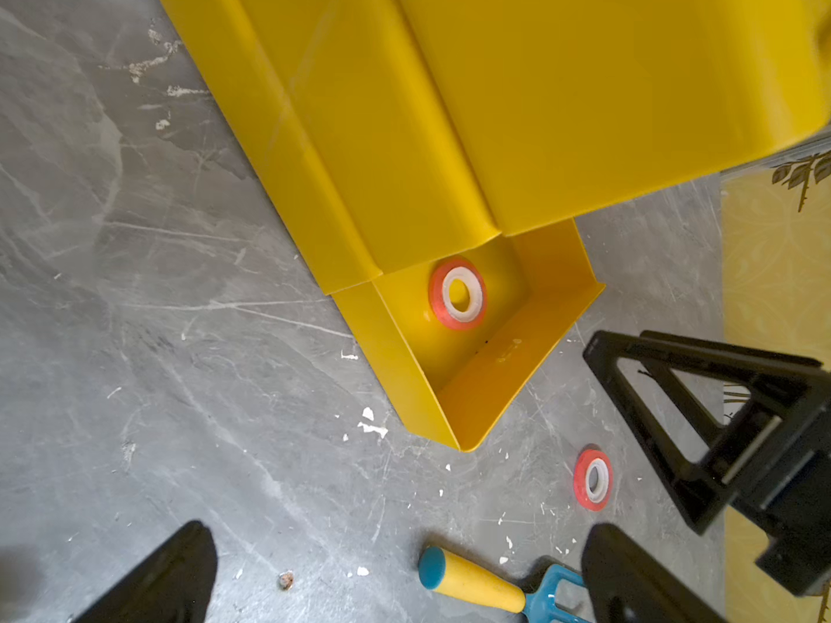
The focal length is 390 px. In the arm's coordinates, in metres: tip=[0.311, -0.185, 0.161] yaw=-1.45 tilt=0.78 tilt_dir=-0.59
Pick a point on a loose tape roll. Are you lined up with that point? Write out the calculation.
Loose tape roll: at (583, 481)
Going straight down, the gripper lands at: (247, 439)
Gap right in the image ≈ 0.316 m
Gap up in the image ≈ -0.070 m
Image right, in the arm's axes = (cos(yaw), sin(yaw)) = (cos(-1.45), sin(-1.45)) = (0.121, -0.993)
Image up, in the arm's axes = (-sin(yaw), cos(yaw)) = (0.993, 0.121)
Move = gap right * image right + gap up * image up = 0.316 * (0.121, -0.993) + (-0.070) * (0.993, 0.121) = (-0.031, -0.322) m
Target = tip + move = (0.311, -0.185) + (-0.031, -0.322) = (0.280, -0.507) m
Distance to move = sqrt((-0.031)^2 + (-0.322)^2) = 0.323 m
Lined up (within 0.02 m)? 0.323 >= 0.02, so no
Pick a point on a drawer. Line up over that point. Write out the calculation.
Drawer: at (509, 295)
Going straight down, the gripper lands at: (247, 439)
Gap right in the image ≈ 0.221 m
Gap up in the image ≈ 0.097 m
Image right, in the arm's axes = (cos(yaw), sin(yaw)) = (cos(-1.45), sin(-1.45)) = (0.121, -0.993)
Image up, in the arm's axes = (-sin(yaw), cos(yaw)) = (0.993, 0.121)
Move = gap right * image right + gap up * image up = 0.221 * (0.121, -0.993) + 0.097 * (0.993, 0.121) = (0.123, -0.208) m
Target = tip + move = (0.311, -0.185) + (0.123, -0.208) = (0.434, -0.393) m
Distance to move = sqrt(0.123^2 + (-0.208)^2) = 0.242 m
Already lined up (within 0.02 m)? 0.242 >= 0.02, so no
